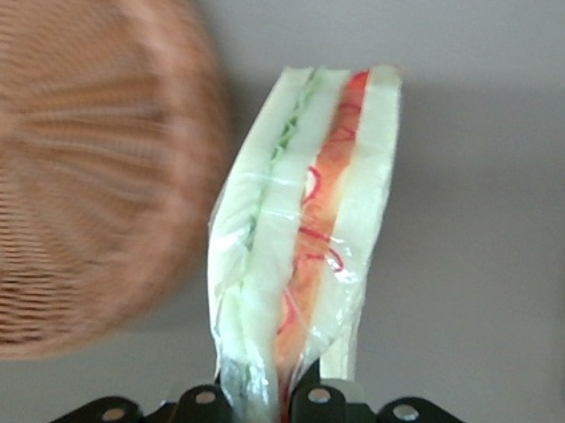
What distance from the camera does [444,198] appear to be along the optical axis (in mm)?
328

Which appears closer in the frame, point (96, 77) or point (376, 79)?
point (376, 79)

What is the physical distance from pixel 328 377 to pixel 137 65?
0.232 m

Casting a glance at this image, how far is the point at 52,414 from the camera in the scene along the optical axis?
16.83 inches

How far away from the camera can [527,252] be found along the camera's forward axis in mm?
335

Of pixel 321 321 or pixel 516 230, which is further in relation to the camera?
pixel 516 230

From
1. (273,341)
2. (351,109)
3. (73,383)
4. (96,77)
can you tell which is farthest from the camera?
(73,383)

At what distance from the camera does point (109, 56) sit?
0.303 meters

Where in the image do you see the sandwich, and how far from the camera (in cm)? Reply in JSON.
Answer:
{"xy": [303, 222], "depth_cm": 13.9}

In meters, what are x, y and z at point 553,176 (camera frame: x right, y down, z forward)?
(0.171, -0.022, 0.314)

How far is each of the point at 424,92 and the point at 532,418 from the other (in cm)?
26.2

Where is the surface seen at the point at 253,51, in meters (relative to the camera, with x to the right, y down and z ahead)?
(-0.017, -0.096, 0.306)

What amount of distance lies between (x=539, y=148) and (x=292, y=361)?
0.249 m

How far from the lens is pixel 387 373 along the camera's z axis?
38.1cm

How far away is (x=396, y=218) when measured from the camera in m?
0.336

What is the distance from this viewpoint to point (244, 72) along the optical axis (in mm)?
311

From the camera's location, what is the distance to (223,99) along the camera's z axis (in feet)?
1.043

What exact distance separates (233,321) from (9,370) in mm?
356
